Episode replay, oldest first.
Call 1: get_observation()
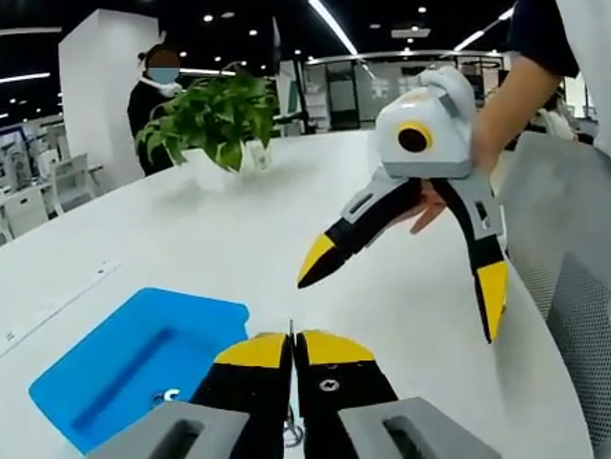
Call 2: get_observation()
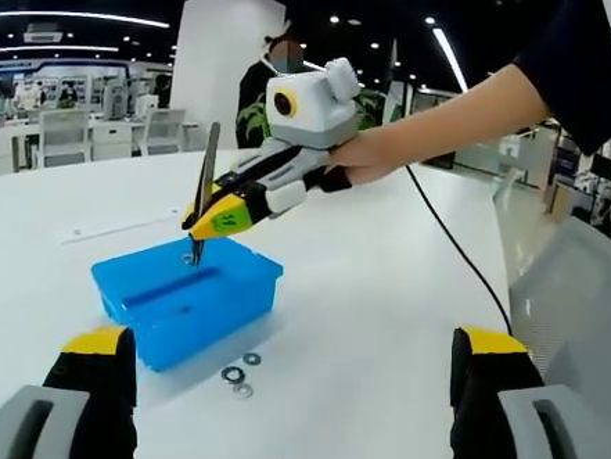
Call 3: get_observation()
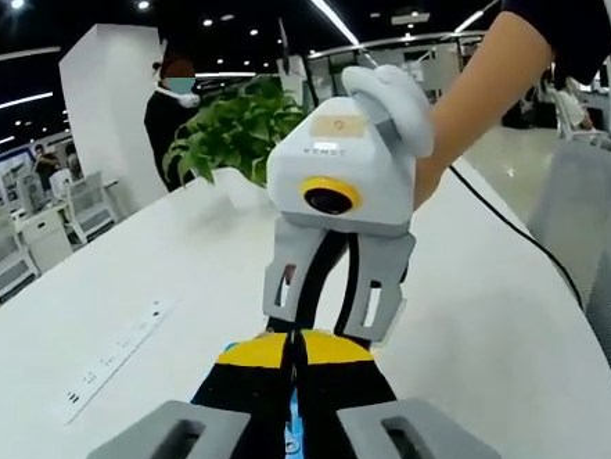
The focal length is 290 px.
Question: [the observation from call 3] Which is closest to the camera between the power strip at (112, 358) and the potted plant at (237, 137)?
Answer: power strip

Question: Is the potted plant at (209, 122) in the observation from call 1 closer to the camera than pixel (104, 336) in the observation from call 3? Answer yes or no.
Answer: no

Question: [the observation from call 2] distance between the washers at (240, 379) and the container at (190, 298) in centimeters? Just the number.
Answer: 11.9

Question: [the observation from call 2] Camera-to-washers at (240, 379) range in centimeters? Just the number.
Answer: 21.5

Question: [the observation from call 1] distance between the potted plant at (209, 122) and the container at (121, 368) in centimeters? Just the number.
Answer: 59.1

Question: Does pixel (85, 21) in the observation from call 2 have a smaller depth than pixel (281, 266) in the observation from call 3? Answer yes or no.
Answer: no

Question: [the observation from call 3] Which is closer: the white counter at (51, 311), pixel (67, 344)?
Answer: pixel (67, 344)

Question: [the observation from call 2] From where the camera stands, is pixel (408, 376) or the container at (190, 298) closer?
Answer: pixel (408, 376)

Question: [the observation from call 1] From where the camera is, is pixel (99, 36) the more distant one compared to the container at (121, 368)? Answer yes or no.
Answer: yes

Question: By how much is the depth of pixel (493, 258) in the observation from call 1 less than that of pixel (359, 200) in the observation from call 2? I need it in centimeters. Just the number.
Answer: 62.2

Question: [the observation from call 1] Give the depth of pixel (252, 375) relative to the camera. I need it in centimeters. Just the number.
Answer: 7.9

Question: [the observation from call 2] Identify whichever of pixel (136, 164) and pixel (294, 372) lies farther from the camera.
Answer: pixel (136, 164)

